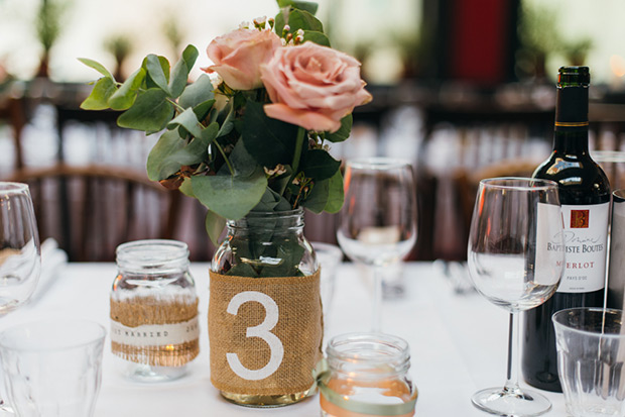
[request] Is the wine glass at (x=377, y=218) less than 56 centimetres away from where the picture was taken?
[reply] No.
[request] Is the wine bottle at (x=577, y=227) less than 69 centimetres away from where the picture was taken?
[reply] No.
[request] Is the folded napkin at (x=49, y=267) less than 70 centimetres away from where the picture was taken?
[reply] No.
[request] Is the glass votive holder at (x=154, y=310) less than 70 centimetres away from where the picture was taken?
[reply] No.
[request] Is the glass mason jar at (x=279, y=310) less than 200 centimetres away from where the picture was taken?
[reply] Yes.
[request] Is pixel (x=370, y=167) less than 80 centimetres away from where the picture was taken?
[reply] No.
